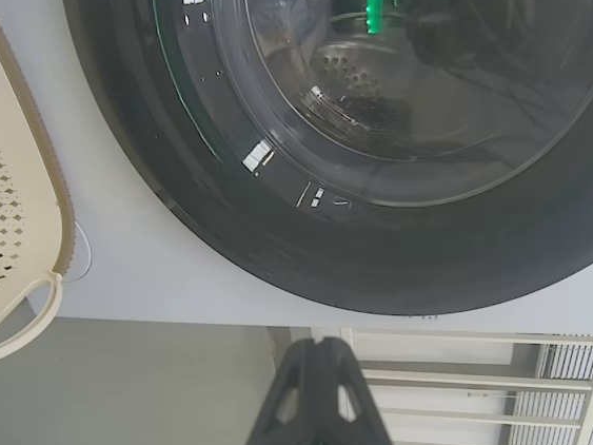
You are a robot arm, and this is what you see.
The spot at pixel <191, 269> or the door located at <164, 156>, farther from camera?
It would be the spot at pixel <191, 269>.

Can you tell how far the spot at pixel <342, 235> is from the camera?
Depth: 41.6 cm.

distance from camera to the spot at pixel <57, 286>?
That's 45.6 cm.

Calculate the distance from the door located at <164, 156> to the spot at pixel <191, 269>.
Roughly 13.9 cm.

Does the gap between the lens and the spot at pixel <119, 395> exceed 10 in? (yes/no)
yes

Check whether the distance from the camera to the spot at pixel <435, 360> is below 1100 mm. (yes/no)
no

